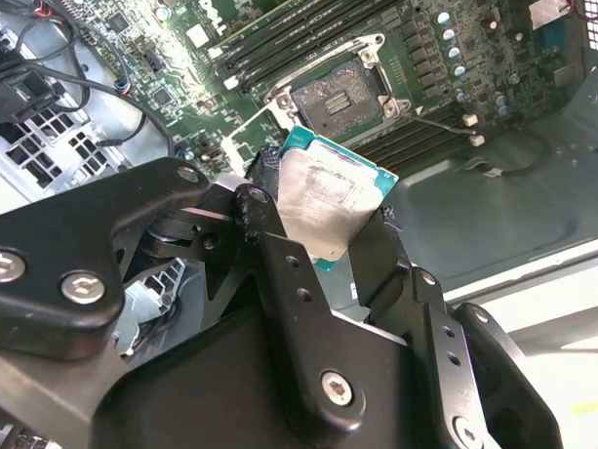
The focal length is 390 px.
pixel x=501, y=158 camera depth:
30.5 cm
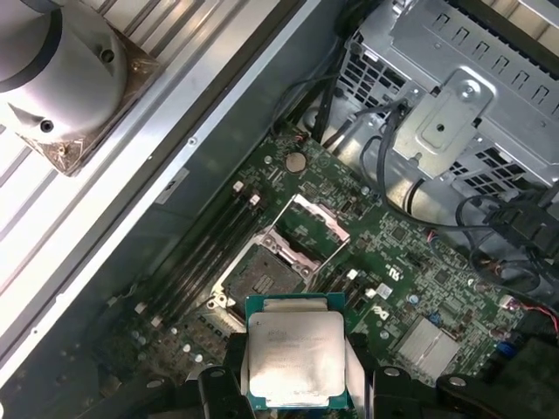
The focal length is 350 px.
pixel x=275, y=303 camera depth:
17.3 cm
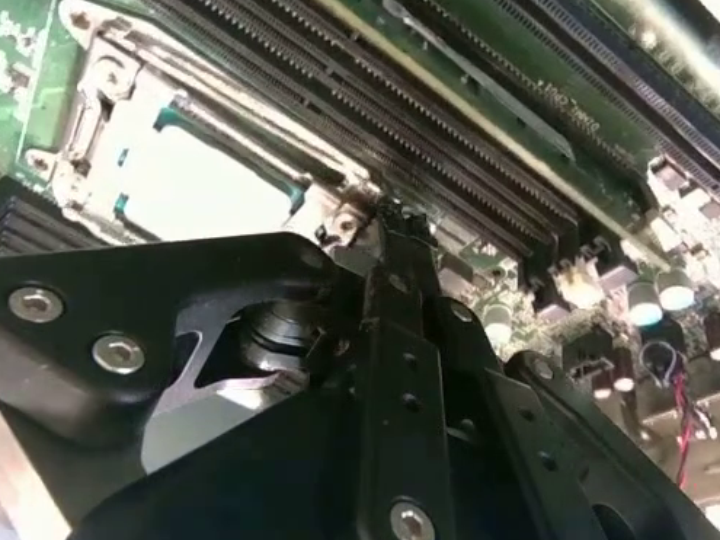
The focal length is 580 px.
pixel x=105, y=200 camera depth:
16.9 cm
